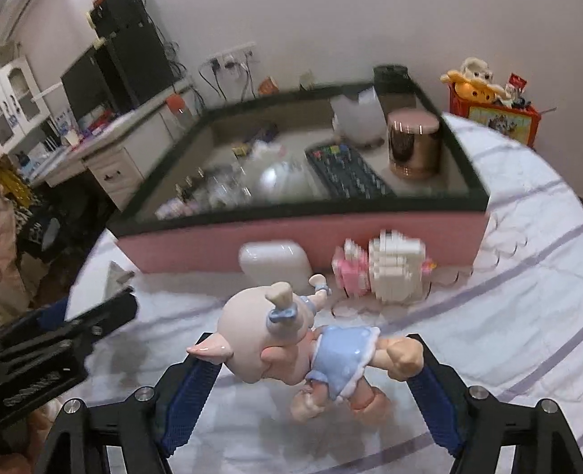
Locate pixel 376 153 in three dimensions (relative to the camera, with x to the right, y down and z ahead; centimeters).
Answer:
(8.6, -8.7, 26.7)

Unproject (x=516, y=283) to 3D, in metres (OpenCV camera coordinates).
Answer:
(0.147, 0.027, 0.136)

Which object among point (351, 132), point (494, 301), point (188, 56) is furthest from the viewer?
point (188, 56)

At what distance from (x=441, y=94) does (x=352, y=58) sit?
379 millimetres

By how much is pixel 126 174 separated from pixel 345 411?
3.693ft

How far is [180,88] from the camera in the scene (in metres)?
1.082

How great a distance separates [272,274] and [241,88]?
121.1 centimetres

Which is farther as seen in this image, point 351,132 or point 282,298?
point 351,132

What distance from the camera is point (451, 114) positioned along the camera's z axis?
0.871 m

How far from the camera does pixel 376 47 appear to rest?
85.2 centimetres

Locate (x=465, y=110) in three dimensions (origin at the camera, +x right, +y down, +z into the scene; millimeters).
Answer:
(560, -436, 718)

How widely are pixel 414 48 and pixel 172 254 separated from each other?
3.606ft

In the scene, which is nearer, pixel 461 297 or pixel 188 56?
pixel 461 297

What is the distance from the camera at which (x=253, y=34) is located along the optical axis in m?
0.929

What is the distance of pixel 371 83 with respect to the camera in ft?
0.947

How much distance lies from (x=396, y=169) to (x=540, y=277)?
150 millimetres

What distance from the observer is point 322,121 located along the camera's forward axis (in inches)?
13.10

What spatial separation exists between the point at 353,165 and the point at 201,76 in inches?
46.67

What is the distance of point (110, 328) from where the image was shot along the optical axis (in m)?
0.128

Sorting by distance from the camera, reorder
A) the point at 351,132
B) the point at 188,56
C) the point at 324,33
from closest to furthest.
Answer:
the point at 351,132, the point at 324,33, the point at 188,56

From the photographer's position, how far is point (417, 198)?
135 millimetres

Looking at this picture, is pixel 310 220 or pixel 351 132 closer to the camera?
pixel 310 220

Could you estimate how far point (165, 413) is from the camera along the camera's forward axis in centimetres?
6.0
